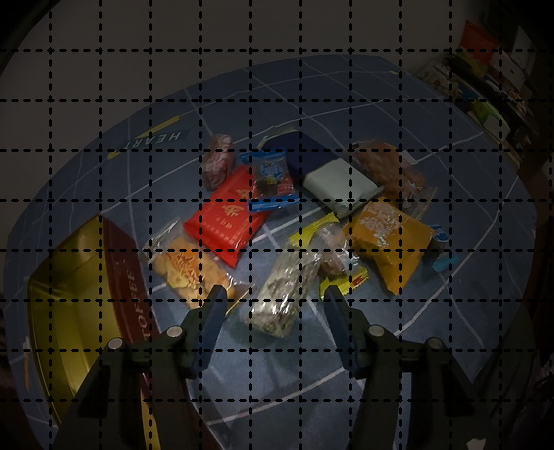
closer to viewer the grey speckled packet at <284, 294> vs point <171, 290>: the grey speckled packet at <284, 294>
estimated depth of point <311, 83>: 296 millimeters
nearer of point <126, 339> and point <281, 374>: point <126, 339>
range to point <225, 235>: 167 millimeters
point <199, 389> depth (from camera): 126 millimeters
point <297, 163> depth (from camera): 184 millimeters
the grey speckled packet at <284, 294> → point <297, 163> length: 117 millimeters
